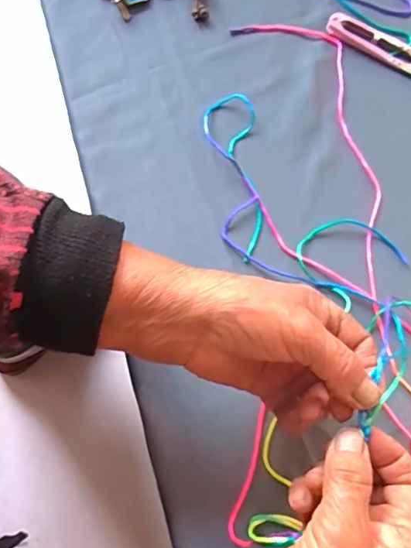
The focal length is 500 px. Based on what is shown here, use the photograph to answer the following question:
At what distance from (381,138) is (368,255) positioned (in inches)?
3.86

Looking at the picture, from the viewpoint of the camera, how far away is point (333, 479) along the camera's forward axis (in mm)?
248

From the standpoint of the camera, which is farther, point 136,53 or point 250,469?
point 136,53

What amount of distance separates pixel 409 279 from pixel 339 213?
0.07 meters

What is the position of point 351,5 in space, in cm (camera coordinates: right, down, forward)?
(12.4, -22.9, 43.3)

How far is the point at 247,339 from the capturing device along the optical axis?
0.863 ft

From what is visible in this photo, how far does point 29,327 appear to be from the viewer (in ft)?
0.86

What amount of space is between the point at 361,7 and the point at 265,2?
0.267ft

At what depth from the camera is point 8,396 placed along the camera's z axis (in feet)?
2.52

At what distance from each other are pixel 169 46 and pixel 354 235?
0.722 ft

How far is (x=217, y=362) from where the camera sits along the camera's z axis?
0.912 feet

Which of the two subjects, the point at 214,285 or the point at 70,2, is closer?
the point at 214,285

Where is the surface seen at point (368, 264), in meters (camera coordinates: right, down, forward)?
(0.117, -0.007, 0.366)

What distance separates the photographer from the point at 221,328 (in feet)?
0.86

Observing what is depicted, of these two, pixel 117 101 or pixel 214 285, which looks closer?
pixel 214 285

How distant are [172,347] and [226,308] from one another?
0.124 ft

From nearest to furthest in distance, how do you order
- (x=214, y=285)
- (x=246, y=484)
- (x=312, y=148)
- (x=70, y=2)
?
(x=214, y=285), (x=246, y=484), (x=312, y=148), (x=70, y=2)

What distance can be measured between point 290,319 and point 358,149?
0.19 metres

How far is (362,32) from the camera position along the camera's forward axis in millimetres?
419

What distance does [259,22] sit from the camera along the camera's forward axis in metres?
0.43

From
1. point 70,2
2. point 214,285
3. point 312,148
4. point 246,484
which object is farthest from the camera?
point 70,2

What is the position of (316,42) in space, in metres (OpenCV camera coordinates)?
(0.092, -0.192, 0.422)

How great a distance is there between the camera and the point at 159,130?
0.40 meters
